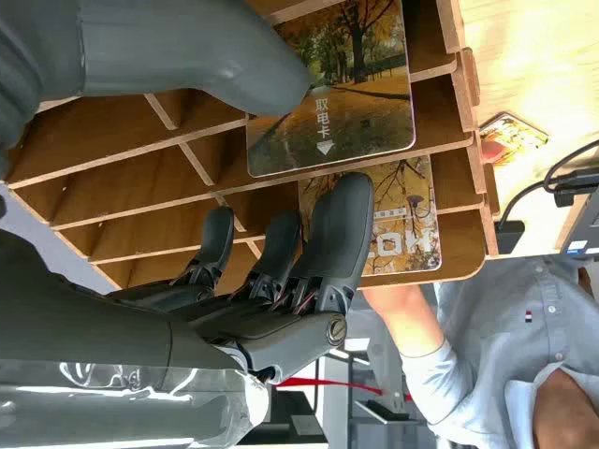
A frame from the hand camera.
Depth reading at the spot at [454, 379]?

23 in

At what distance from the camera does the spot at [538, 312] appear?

25 in

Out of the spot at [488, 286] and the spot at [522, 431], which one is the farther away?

The spot at [488, 286]

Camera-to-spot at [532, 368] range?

24 in

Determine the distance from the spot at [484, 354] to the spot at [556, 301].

6 in

